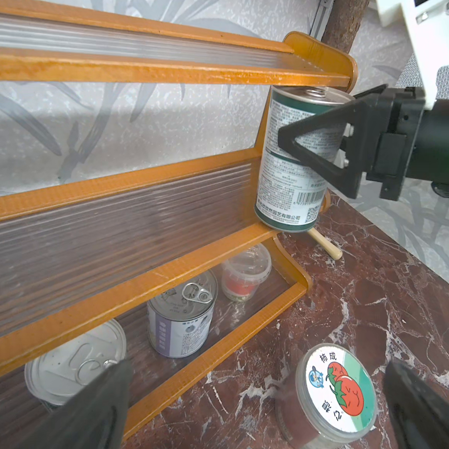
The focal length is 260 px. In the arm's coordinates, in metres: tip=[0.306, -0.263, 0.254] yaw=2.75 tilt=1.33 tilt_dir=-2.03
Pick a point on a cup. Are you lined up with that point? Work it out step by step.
Cup: pixel (245, 276)
Going straight down, the gripper lands: below the picture
Error right in the picture ≈ 0.030 m
Error up in the picture ≈ 0.177 m
Picture right, in the arm's axes = (cos(yaw), sin(yaw)) = (cos(2.75), sin(2.75)) = (-0.924, 0.382)
Picture up, in the arm's axes = (-sin(yaw), cos(yaw)) = (-0.382, -0.924)
Move = error right × picture right + error up × picture up = 0.030 × (-0.924, 0.382) + 0.177 × (-0.382, -0.924) = (-0.095, -0.152) m
Target = tip + move = (0.306, -0.263) + (-0.095, -0.152) = (0.211, -0.415) m
Distance to move = √((-0.095)² + (-0.152)²) = 0.179 m
Lined up (within 0.02 m)? 0.179 ≥ 0.02, so no
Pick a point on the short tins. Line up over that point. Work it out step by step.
Short tins: pixel (74, 369)
Going straight down, the gripper lands: below the picture
Error right in the picture ≈ -0.117 m
Error up in the picture ≈ 0.058 m
Picture right, in the arm's axes = (cos(yaw), sin(yaw)) = (cos(2.75), sin(2.75)) = (-0.924, 0.382)
Picture up, in the arm's axes = (-sin(yaw), cos(yaw)) = (-0.382, -0.924)
Move = error right × picture right + error up × picture up = -0.117 × (-0.924, 0.382) + 0.058 × (-0.382, -0.924) = (0.086, -0.098) m
Target = tip + move = (0.306, -0.263) + (0.086, -0.098) = (0.392, -0.361) m
Distance to move = √(0.086² + (-0.098)²) = 0.130 m
Already lined up (within 0.02 m)? 0.130 ≥ 0.02, so no
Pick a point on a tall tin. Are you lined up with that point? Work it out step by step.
Tall tin: pixel (286, 192)
Going straight down, the gripper lands: below the picture
Error right in the picture ≈ 0.040 m
Error up in the picture ≈ 0.171 m
Picture right, in the arm's axes = (cos(yaw), sin(yaw)) = (cos(2.75), sin(2.75)) = (-0.924, 0.382)
Picture up, in the arm's axes = (-sin(yaw), cos(yaw)) = (-0.382, -0.924)
Move = error right × picture right + error up × picture up = 0.040 × (-0.924, 0.382) + 0.171 × (-0.382, -0.924) = (-0.102, -0.143) m
Target = tip + move = (0.306, -0.263) + (-0.102, -0.143) = (0.204, -0.406) m
Distance to move = √((-0.102)² + (-0.143)²) = 0.176 m
Lined up (within 0.02 m)? 0.176 ≥ 0.02, so no
